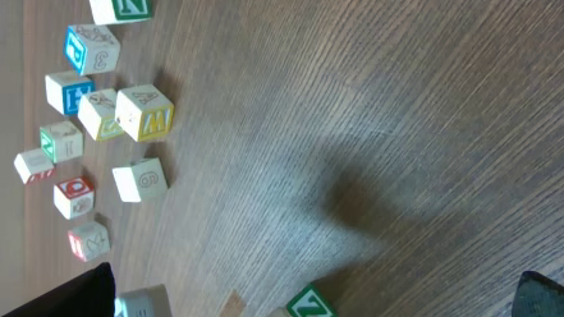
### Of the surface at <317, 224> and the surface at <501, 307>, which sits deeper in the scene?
the surface at <317, 224>

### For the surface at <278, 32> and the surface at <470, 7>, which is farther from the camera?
the surface at <278, 32>

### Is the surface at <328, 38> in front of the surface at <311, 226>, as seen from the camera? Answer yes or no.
yes

